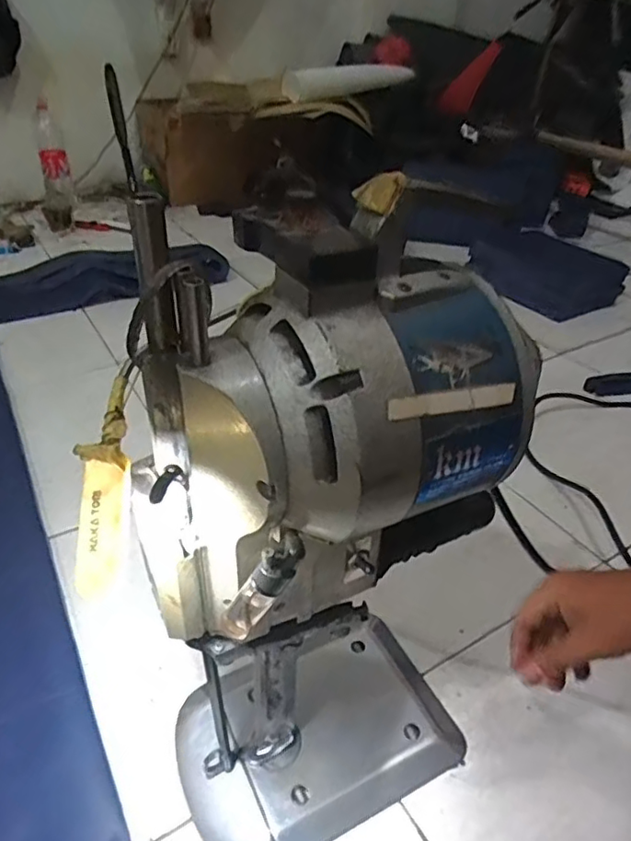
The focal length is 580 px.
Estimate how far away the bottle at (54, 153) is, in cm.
163.6
